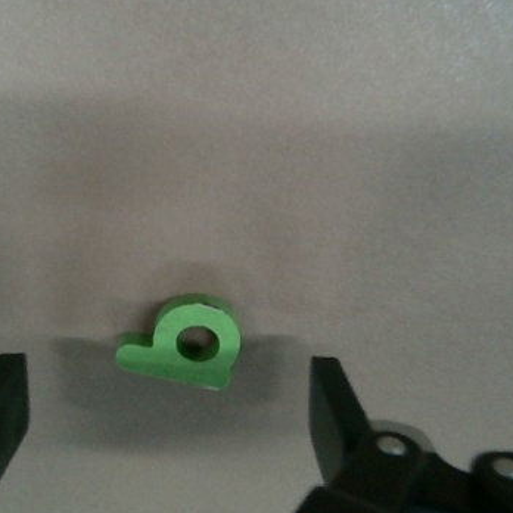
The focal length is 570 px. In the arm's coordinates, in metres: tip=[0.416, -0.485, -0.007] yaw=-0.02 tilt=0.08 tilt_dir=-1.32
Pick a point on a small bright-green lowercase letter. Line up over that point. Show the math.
Small bright-green lowercase letter: at (186, 345)
Spot straight below the gripper: (168, 392)
Gap right in the image ≈ 0.006 m
Gap up in the image ≈ 0.016 m
Image right, in the arm's axes = (cos(yaw), sin(yaw)) = (cos(-0.02), sin(-0.02)) = (1.000, -0.020)
Image up, in the arm's axes = (-sin(yaw), cos(yaw)) = (0.020, 1.000)
Move = gap right · image right + gap up · image up = 0.006 · (1.000, -0.020) + 0.016 · (0.020, 1.000) = (0.006, 0.016) m
Target = tip + move = (0.416, -0.485) + (0.006, 0.016) = (0.422, -0.469) m
Length of the move = √(0.006² + 0.016²) = 0.017 m
Already lined up (within 0.02 m)? 0.017 < 0.02, so yes
